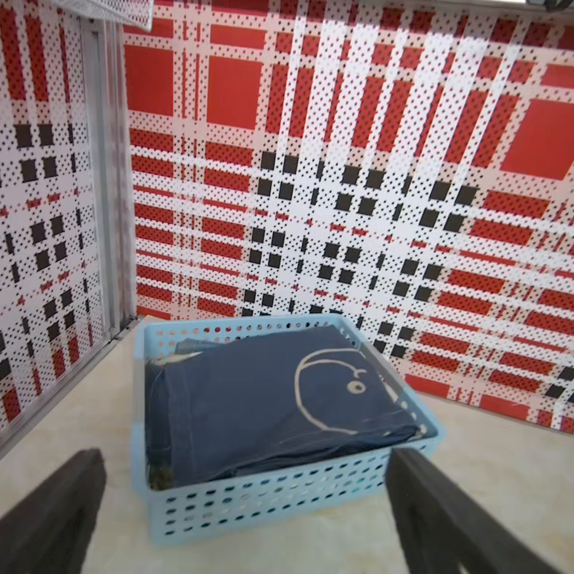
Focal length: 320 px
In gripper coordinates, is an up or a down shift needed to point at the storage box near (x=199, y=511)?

down

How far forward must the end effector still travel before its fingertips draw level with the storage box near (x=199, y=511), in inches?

3.5

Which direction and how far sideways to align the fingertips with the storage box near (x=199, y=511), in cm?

3.5 left

